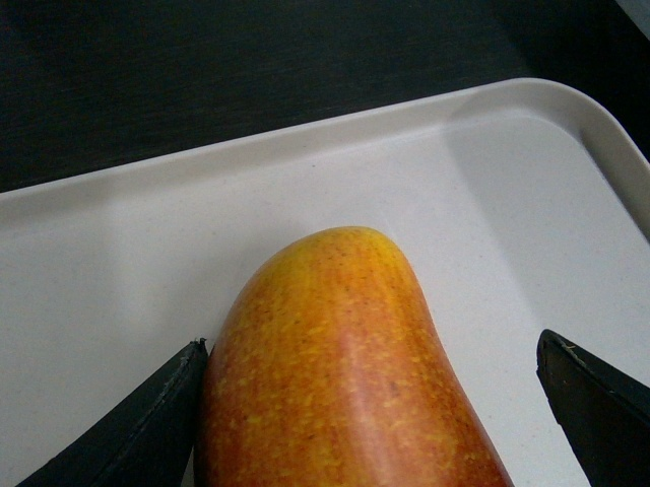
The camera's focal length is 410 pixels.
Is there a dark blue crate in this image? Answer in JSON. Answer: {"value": false}
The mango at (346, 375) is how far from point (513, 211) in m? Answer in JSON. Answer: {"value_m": 0.110}
